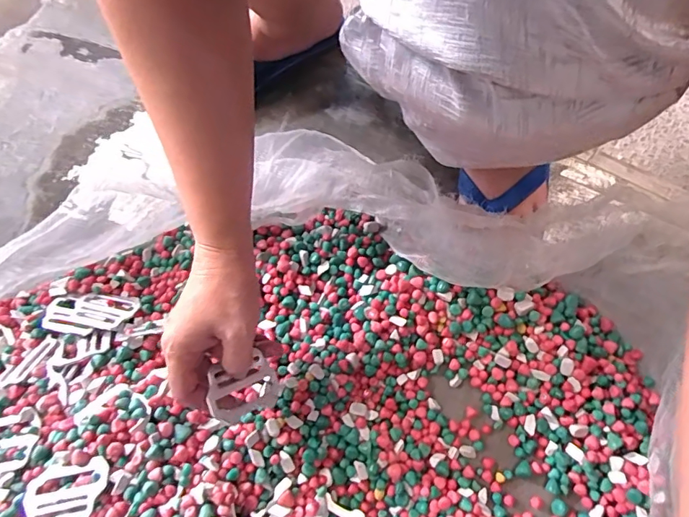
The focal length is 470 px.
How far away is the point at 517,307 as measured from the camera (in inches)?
16.64

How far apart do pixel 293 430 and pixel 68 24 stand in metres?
0.617

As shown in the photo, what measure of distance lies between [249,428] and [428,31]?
0.338 m

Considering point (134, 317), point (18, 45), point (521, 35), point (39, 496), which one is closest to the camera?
point (521, 35)

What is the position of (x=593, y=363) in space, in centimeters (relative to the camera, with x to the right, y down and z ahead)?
(22.5, 9.5, 40.3)

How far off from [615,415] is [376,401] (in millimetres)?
209

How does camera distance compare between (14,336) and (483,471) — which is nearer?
(483,471)

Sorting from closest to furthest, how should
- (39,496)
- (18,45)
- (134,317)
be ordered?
(39,496) < (134,317) < (18,45)

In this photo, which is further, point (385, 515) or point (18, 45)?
point (18, 45)

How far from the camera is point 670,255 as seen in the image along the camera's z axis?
39.4cm

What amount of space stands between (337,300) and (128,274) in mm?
224

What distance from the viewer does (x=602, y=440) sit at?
1.274ft

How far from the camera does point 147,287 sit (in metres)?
0.506

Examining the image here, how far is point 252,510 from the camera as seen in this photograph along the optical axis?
37.6 cm

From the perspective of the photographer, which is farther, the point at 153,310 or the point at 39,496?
the point at 153,310

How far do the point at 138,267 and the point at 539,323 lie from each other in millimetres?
413

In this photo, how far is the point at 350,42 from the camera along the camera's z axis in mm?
230

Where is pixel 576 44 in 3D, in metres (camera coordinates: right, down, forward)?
(0.078, -0.072, 0.151)

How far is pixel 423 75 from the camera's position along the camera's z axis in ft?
0.647

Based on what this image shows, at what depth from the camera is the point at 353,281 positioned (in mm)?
472

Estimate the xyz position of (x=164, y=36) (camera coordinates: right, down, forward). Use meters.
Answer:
(-0.103, -0.127, 0.277)

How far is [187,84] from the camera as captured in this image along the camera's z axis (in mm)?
294

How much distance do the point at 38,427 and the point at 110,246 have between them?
0.183 m
